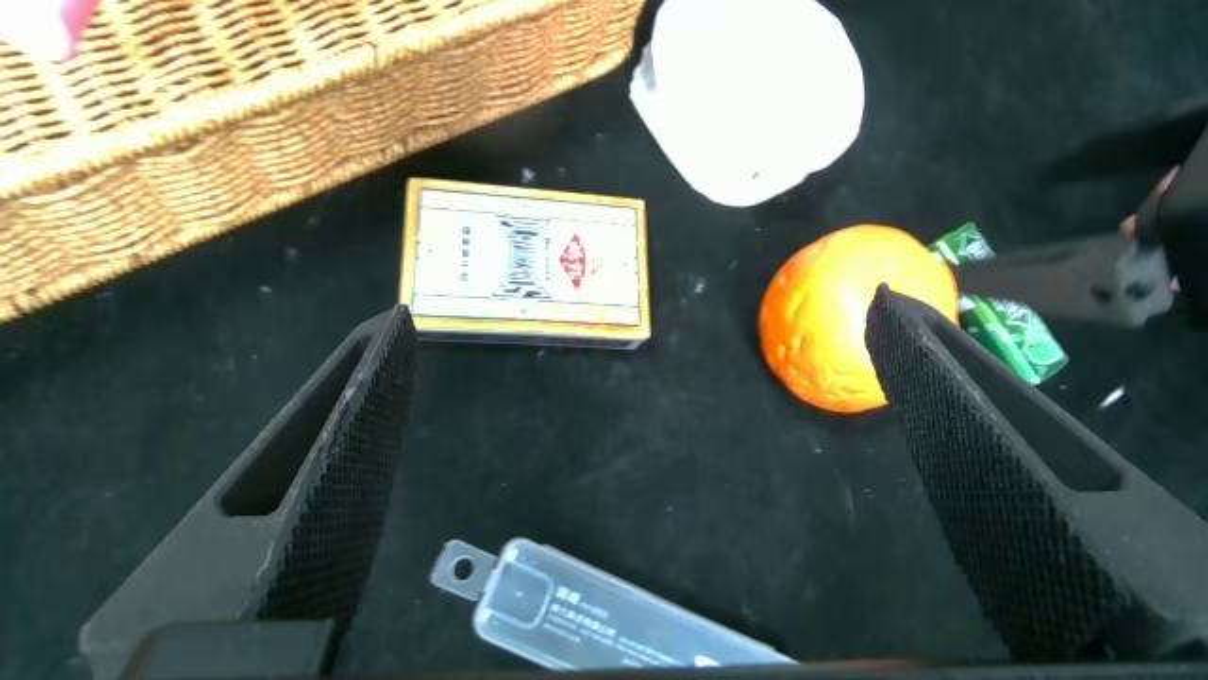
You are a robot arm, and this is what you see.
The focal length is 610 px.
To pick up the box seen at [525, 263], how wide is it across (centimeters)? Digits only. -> 6.3
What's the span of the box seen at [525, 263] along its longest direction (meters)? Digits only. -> 0.097
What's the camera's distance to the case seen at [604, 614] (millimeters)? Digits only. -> 215
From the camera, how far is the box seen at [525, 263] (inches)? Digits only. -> 9.4
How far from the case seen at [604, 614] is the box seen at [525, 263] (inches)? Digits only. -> 5.2
